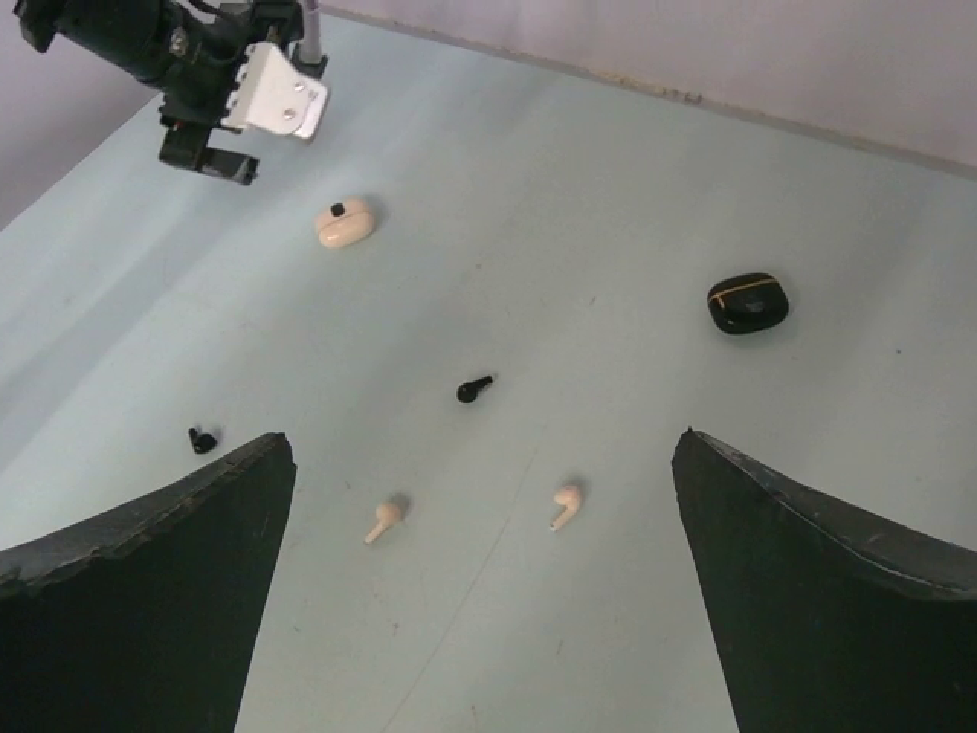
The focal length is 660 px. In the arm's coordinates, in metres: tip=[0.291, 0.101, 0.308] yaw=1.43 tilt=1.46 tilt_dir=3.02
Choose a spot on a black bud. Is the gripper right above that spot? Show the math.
Black bud: at (472, 388)
Going straight down, the gripper lands at: (569, 661)
Offset right in the image: about -0.059 m
Offset up in the image: about 0.190 m
Image right, in the arm's axes = (cos(yaw), sin(yaw)) = (cos(1.43), sin(1.43)) = (0.140, 0.990)
Image up, in the arm's axes = (-sin(yaw), cos(yaw)) = (-0.990, 0.140)
Move = offset right * image right + offset up * image up = -0.059 * (0.140, 0.990) + 0.190 * (-0.990, 0.140) = (-0.196, -0.032) m
Target = tip + move = (0.291, 0.101) + (-0.196, -0.032) = (0.095, 0.069) m
Length of the move = sqrt((-0.196)^2 + (-0.032)^2) = 0.199 m
Lined up (within 0.02 m)? 0.199 >= 0.02, so no
